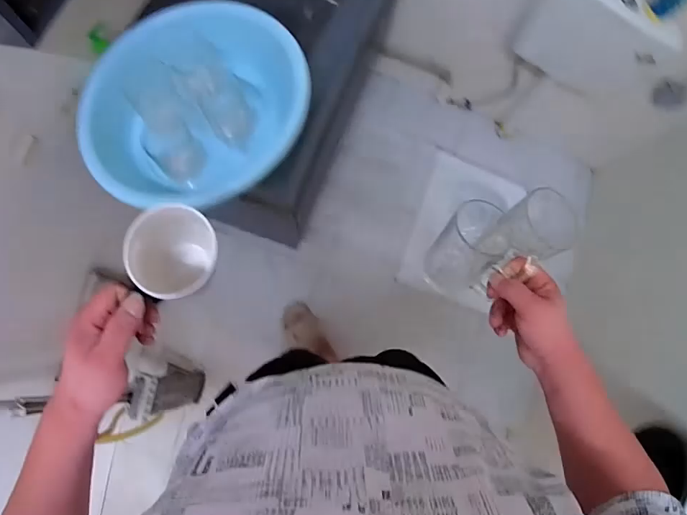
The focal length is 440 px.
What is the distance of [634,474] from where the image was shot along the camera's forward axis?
0.35 metres

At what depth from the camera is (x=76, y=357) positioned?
0.32 meters

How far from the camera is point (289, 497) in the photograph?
24.3 centimetres

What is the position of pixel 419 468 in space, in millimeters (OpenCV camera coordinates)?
(52, 147, 281)

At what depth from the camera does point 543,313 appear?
445 mm

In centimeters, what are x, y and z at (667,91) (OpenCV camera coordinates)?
(96.8, -53.1, 100.7)

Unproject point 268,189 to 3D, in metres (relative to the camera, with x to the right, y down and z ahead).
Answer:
(-0.148, -0.135, 0.865)

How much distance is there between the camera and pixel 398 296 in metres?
1.60

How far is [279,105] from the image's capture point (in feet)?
2.19

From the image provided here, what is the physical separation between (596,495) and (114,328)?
52.7cm

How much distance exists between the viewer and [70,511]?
311 millimetres

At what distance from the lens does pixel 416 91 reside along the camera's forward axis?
162.7 centimetres

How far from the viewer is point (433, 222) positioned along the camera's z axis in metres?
1.66
